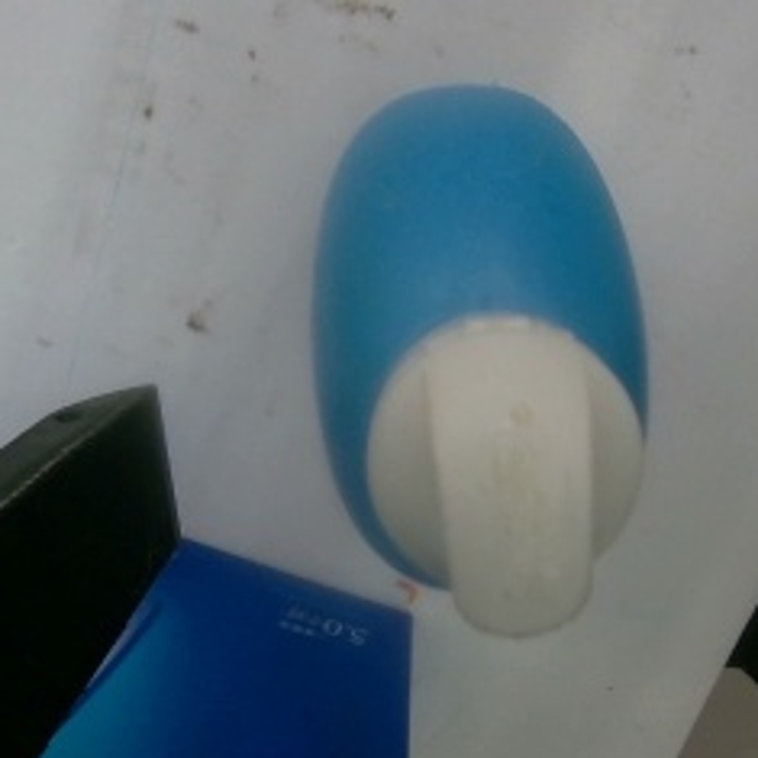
the white cap width across: 3.3 cm
distance from camera to the white cap: 7.6 cm
